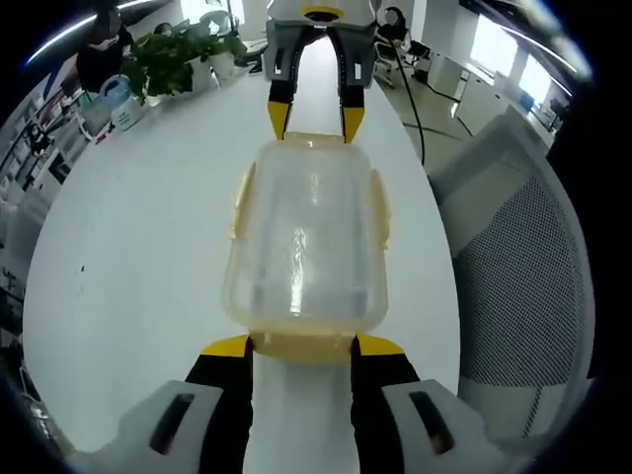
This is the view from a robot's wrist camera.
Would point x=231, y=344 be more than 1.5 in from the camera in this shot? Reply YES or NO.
YES
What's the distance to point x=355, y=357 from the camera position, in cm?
8.8 cm
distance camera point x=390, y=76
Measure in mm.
2397 mm
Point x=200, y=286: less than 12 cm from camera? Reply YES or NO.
NO
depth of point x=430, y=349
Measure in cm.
17.0 cm
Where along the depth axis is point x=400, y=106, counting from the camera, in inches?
74.7 in
